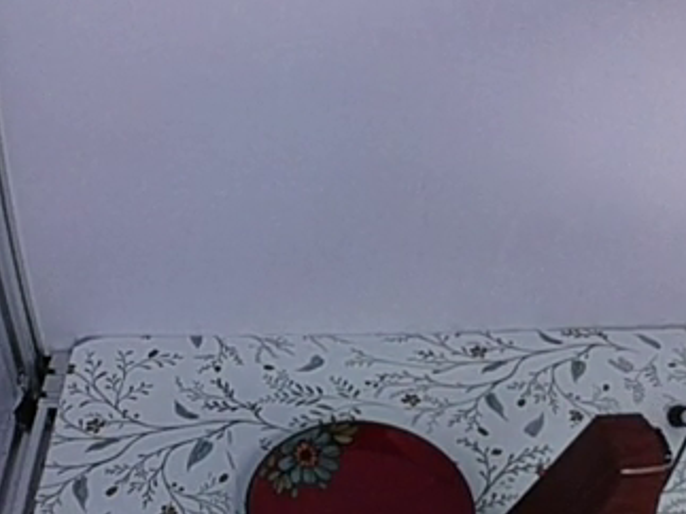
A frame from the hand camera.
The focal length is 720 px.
the point at (595, 215) z distance from camera ... 24.0 in
depth at the point at (13, 444) ... 22.3 in
the point at (599, 232) depth estimate ... 24.4 in
nearer of the point at (379, 355) and the point at (470, 447) ... the point at (470, 447)
the point at (52, 425) camera distance ... 22.0 in
the point at (145, 396) z distance from camera ... 22.7 in
spatial distance the point at (145, 396) to the point at (379, 355) ... 8.1 in
